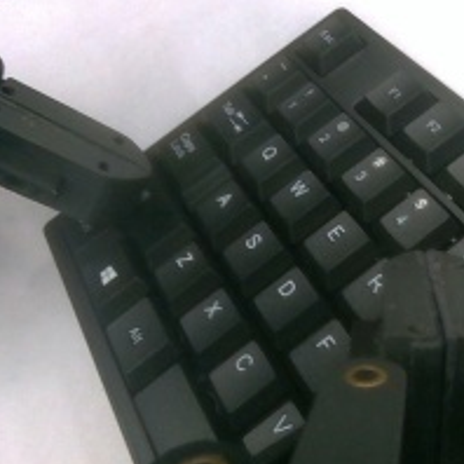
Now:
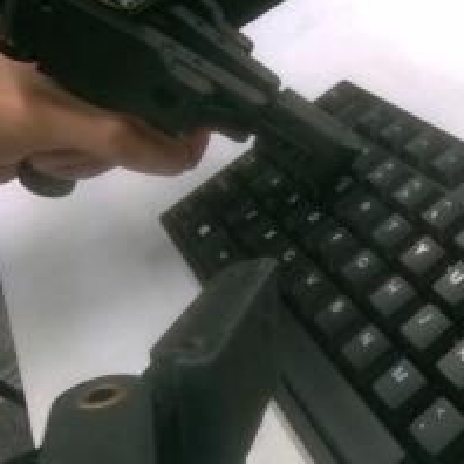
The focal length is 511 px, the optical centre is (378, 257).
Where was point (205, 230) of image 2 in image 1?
[109, 276]
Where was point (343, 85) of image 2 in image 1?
[341, 20]
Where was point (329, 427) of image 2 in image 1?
out of view
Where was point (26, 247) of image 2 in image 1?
out of view
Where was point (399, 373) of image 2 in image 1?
out of view
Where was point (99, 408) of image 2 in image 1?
on the gripper
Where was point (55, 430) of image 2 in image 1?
on the gripper
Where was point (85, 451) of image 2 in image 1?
on the gripper
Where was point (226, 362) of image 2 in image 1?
on the gripper
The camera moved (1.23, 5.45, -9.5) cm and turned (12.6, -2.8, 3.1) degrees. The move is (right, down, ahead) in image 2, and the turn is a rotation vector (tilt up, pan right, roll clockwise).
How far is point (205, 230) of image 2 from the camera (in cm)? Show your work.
In image 1: (109, 276)
Lens distortion: small
Corrected for the turn = (109, 276) rotated by (-12.6, 2.8, -3.1) degrees = (136, 404)
Parallax in y = 404 - 230 = 174 px
Pixels from centre = 404 - 257 = 147 px
Depth = (focal length · move down - pixels from centre · move ahead) / parallax = (511 · 5.45 - 147 · (-9.5)) / 174 = (2784.95 - (-1396.5)) / 174 = 4181.45 / 174 = 24.0 cm
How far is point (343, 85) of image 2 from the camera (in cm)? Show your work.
In image 1: (341, 20)
Lens distortion: small
Corrected for the turn = (341, 20) rotated by (-12.6, 2.8, -3.1) degrees = (359, 148)
Parallax in y = 148 - 85 = 63 px
Pixels from centre = 148 - 257 = -109 px
Depth = (focal length · move down - pixels from centre · move ahead) / parallax = (511 · 5.45 - (-109) · (-9.5)) / 63 = (2784.95 - 1035.5) / 63 = 1749.45 / 63 = 27.8 cm
